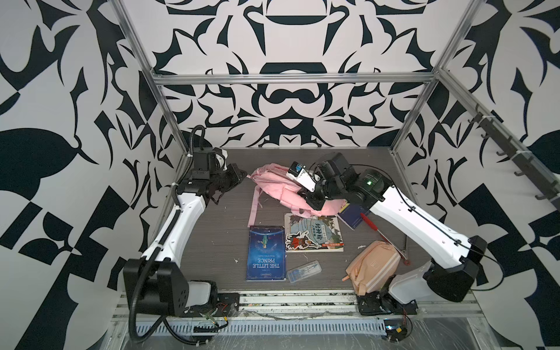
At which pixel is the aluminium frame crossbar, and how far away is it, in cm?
(157, 79), 94.7 cm
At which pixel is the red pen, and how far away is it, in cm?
(407, 262), 84.0 cm
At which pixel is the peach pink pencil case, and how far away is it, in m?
(369, 264), 0.829 m
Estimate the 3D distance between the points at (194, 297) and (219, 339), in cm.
24.9
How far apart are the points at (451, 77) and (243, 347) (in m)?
1.22
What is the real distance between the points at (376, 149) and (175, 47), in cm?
109.8
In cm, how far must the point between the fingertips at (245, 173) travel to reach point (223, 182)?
13.9
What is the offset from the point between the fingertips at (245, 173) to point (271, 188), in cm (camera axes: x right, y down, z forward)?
10.4, 4.7, -9.8
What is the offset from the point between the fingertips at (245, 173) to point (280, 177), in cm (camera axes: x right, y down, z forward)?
13.2, 0.9, -10.1
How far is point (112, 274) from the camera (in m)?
0.73
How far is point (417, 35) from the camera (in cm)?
84.7
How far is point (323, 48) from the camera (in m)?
0.89
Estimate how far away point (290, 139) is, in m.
1.25
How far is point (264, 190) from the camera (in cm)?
73.9
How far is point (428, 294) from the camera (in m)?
0.53
